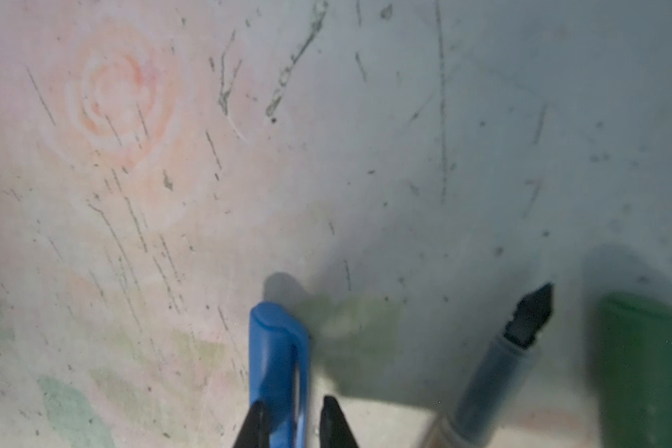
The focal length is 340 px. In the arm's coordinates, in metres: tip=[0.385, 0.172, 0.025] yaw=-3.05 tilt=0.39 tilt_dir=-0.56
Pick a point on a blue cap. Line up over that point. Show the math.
Blue cap: pixel (277, 333)
Going straight down, the gripper lands at: (293, 401)
Offset right in the image ≈ -0.004 m
Offset up in the image ≈ 0.020 m
Image right, in the arm's axes = (cos(yaw), sin(yaw)) = (cos(-3.05), sin(-3.05)) = (-0.996, -0.091)
Image up, in the arm's axes = (-sin(yaw), cos(yaw)) = (0.091, -0.996)
Move = offset right × image right + offset up × image up = -0.004 × (-0.996, -0.091) + 0.020 × (0.091, -0.996) = (0.006, -0.020) m
New position = tip + move = (0.385, 0.172) + (0.006, -0.020) = (0.391, 0.152) m
Distance to move = √(0.006² + (-0.020)²) = 0.021 m
Lined up before moving (within 0.02 m)? 0.021 ≥ 0.02, so no
